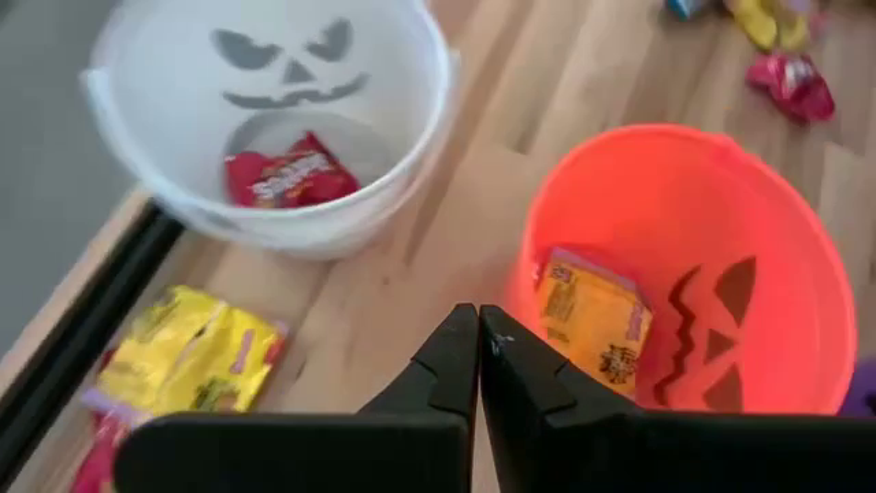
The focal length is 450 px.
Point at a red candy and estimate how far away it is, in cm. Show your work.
Position in the image: (292, 174)
Edge pixels: (228, 193), (338, 160)
Apparent size = √((338 - 228)² + (193 - 160)²) = 115 px
Real size ≈ 6.9 cm
Distance = focal length × real size / apparent size = 450 × 6.9 / 115 = 27.0 cm
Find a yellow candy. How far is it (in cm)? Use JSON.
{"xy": [590, 314], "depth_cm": 27.6}
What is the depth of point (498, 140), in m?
0.327
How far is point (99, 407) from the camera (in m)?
0.234
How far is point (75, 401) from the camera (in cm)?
24.1
